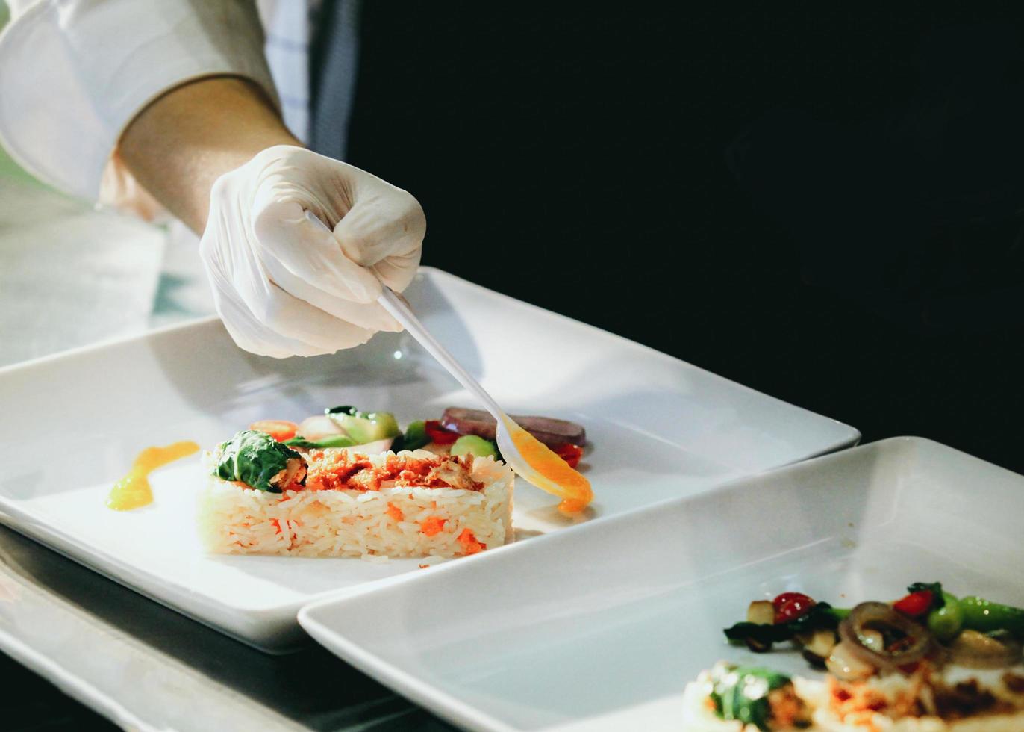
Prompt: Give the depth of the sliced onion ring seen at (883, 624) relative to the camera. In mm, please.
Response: 610 mm

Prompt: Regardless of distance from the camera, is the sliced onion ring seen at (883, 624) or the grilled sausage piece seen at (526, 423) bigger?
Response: the grilled sausage piece

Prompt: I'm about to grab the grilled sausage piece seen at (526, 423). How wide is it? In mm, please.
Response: 15 mm

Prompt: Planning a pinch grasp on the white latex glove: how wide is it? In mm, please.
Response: 89 mm

